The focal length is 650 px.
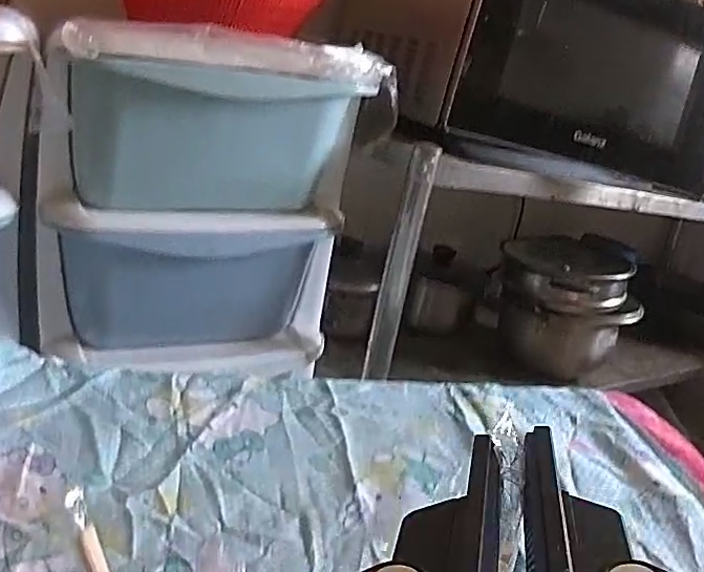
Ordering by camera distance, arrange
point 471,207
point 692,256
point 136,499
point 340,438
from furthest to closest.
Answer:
1. point 692,256
2. point 471,207
3. point 340,438
4. point 136,499

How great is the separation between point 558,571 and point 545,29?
72.3cm

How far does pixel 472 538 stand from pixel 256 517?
376 mm

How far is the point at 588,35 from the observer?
0.695 meters

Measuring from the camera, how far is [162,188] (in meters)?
0.610

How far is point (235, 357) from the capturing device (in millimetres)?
723

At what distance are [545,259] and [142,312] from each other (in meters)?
0.655

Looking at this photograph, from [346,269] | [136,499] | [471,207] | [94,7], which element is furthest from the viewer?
[471,207]

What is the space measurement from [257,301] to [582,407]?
37.6 cm

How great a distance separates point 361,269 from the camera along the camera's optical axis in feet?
3.532

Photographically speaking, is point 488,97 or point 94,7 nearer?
point 488,97

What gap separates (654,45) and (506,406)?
48.5 centimetres

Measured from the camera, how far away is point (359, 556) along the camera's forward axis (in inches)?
16.07

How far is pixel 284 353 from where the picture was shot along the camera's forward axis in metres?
0.753

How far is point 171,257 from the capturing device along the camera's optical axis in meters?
0.643

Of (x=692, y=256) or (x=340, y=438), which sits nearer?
(x=340, y=438)

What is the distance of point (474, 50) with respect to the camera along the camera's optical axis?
0.690 m

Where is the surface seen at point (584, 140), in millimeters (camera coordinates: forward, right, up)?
(742, 279, 182)

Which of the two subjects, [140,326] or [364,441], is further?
[140,326]

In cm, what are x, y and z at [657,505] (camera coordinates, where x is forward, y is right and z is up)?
(49.6, 26.0, -19.4)

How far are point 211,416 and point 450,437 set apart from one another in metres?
0.211

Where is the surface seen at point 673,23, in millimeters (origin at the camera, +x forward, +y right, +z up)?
(696, 388, 339)

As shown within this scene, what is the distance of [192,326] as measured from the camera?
70.0 cm
